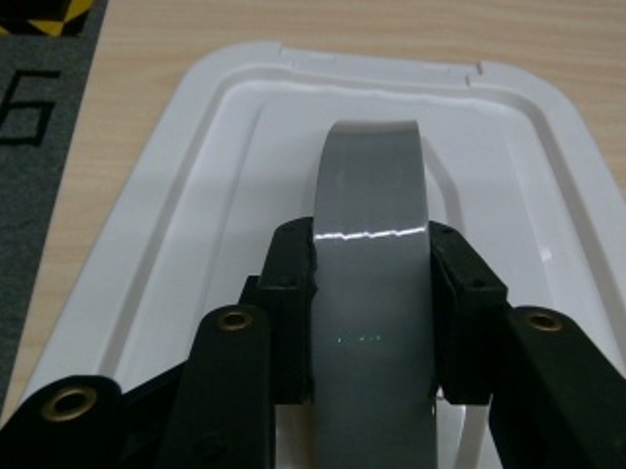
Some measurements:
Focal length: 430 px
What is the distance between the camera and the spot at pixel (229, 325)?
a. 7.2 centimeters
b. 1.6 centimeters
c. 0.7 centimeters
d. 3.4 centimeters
a
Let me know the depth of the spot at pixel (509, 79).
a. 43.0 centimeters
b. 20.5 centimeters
b
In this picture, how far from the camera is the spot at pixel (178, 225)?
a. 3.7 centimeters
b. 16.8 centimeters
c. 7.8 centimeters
b
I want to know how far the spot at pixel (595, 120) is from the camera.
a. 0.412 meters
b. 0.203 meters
b
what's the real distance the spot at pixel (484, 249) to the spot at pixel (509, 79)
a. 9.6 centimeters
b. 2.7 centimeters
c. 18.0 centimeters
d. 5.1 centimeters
a
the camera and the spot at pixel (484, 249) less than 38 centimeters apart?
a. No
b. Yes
b
